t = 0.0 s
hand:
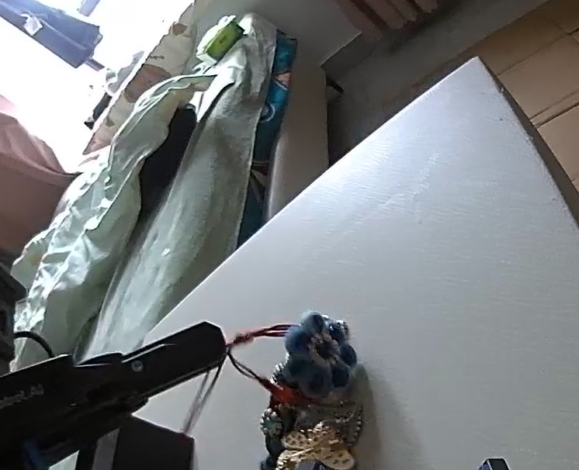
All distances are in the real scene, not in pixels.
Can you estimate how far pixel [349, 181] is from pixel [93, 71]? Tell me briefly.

About 2.874 m, straight-line.

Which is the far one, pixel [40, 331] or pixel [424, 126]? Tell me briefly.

Pixel [40, 331] is farther.

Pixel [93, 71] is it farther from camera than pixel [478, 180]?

yes

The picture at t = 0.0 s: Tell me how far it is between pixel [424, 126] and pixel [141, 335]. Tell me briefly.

Around 0.413 m, point to point.

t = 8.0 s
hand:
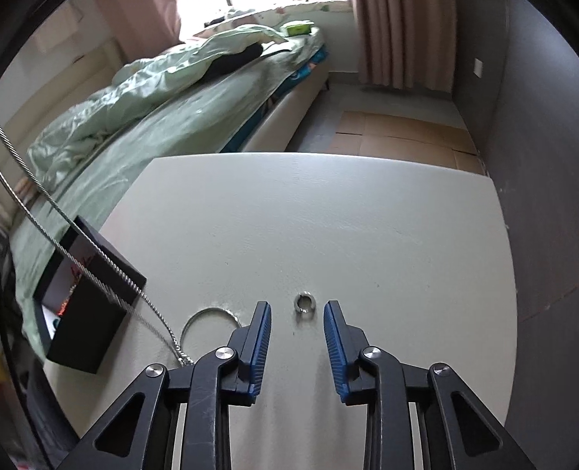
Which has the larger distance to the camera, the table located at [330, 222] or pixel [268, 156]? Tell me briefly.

pixel [268, 156]

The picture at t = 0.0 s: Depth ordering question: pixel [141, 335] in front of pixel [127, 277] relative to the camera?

yes

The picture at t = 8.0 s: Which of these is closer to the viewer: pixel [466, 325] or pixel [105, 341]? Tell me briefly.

Pretty sure it's pixel [466, 325].

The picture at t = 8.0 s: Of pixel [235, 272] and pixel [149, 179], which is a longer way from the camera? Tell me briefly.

It would be pixel [149, 179].

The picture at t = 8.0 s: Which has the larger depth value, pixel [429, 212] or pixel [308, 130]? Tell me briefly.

Pixel [308, 130] is further away.

